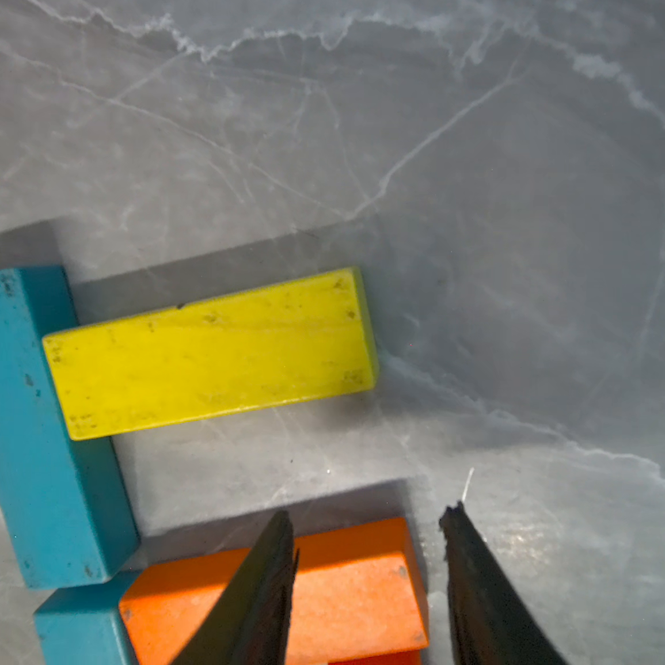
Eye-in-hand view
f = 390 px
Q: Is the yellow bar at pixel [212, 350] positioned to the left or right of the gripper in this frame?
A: left
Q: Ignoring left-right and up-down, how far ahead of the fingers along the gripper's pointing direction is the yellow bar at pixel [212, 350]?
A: 2.5 cm
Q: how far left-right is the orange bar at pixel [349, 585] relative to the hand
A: left: 0.6 cm
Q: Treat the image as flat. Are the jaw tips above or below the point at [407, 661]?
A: above
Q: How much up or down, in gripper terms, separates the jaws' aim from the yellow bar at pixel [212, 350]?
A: up: 3.3 cm
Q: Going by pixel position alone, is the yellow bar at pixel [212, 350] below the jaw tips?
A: no
